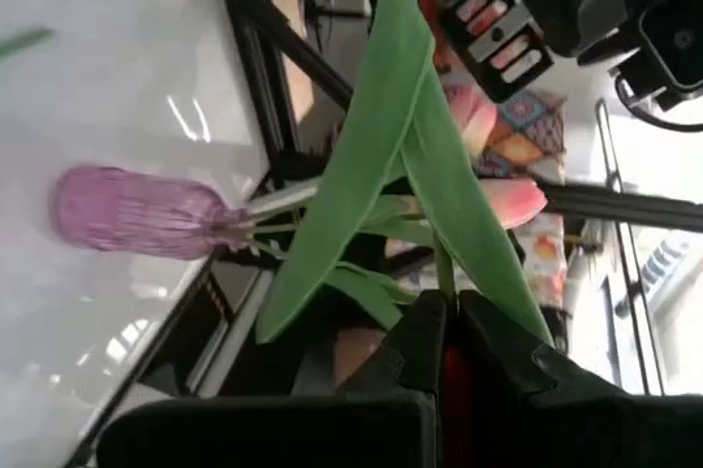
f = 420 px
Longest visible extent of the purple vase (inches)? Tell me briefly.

Roughly 4.9 inches.

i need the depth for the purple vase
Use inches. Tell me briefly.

11.7 inches, roughly.

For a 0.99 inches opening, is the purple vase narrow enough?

Nope

